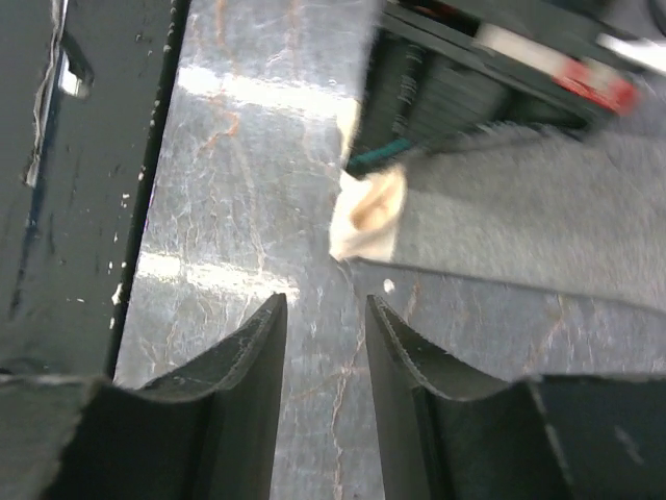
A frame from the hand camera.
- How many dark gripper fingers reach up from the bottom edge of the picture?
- There are two dark gripper fingers at the bottom edge.
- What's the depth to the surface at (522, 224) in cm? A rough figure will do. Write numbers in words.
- Twenty-four centimetres
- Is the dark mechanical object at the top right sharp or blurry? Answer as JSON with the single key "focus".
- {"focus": "blurry"}
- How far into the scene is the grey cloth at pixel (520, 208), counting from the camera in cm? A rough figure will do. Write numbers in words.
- Twenty-four centimetres
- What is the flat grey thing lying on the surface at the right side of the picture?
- It looks like a grey cloth or mat.
